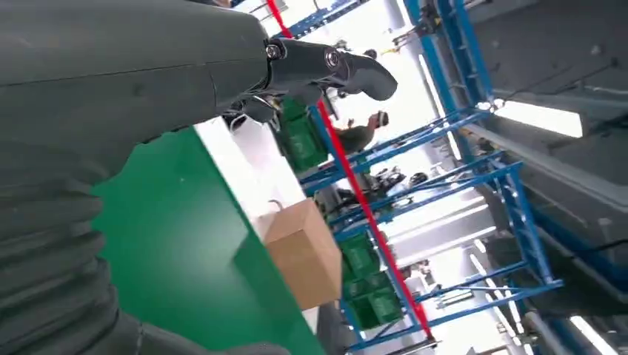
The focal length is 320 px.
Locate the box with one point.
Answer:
(305,254)

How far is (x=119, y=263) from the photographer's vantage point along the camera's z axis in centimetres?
38.4
